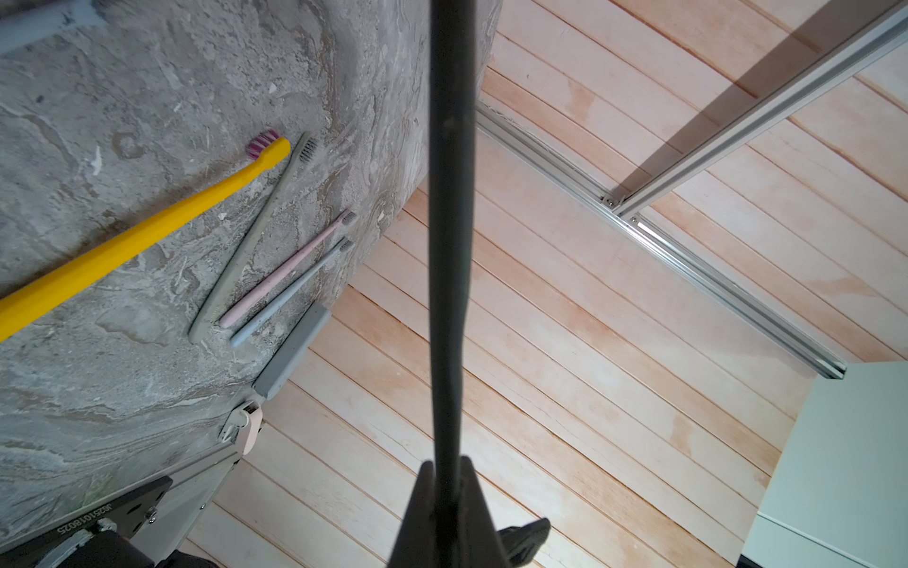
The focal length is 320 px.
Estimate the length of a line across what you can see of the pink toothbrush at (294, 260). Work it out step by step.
Physical span ≈ 17.5 cm
Endpoints: (219, 326), (352, 212)
Span in the image = sqrt((352 - 219)^2 + (326 - 212)^2) = 175 px
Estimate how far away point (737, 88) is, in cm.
41.7
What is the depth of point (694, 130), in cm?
48.9
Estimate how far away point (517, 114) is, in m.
0.65
